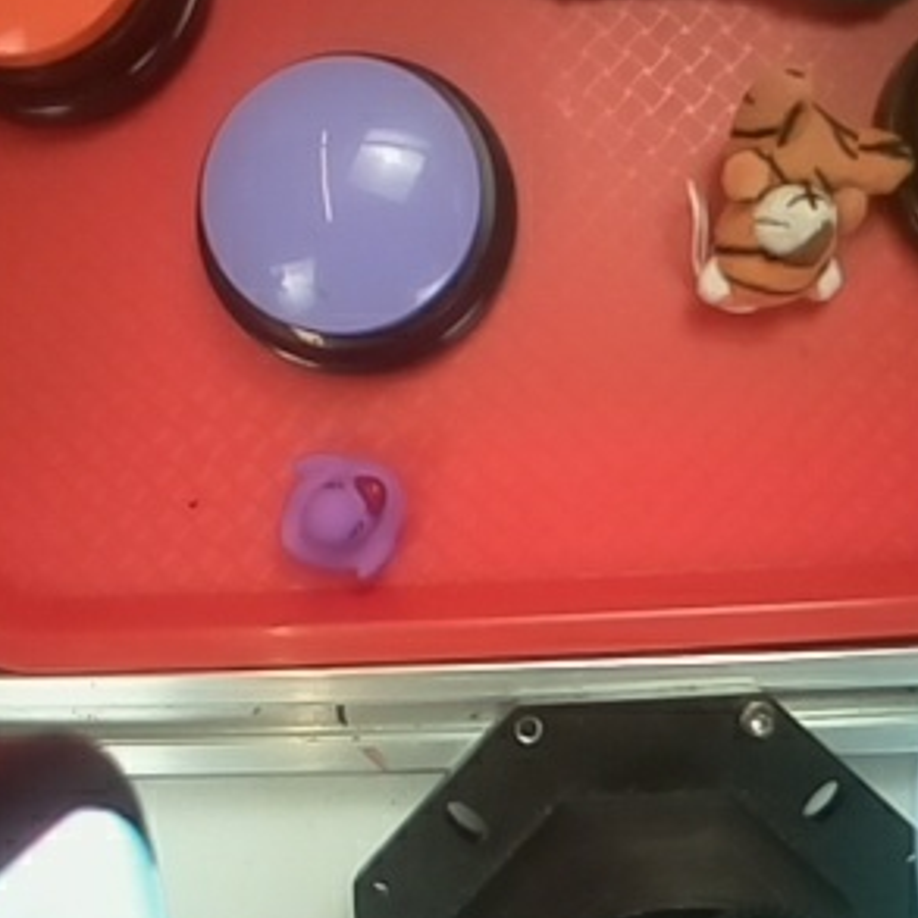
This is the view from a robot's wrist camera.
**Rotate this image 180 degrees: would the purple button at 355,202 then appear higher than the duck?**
No

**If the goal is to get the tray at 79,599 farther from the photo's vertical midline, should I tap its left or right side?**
Right

